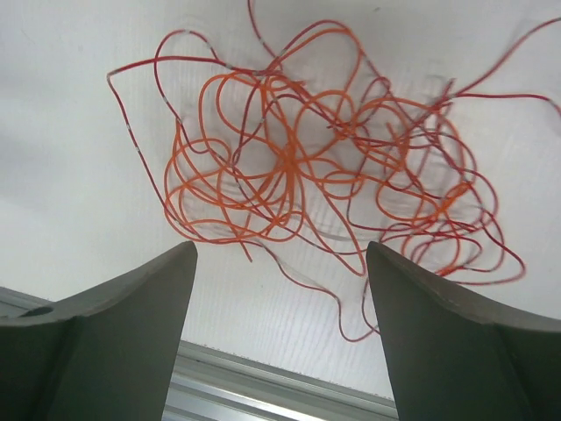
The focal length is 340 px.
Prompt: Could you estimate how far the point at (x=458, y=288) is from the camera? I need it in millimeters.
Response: 92 millimeters

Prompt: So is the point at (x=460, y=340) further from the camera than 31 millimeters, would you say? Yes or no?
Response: yes

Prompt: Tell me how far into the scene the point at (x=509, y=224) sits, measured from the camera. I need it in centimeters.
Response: 21.3 centimeters

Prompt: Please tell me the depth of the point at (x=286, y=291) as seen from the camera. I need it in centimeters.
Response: 25.1 centimeters

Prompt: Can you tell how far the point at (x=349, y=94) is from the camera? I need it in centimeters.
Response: 20.3 centimeters

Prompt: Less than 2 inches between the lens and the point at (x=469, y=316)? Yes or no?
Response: no

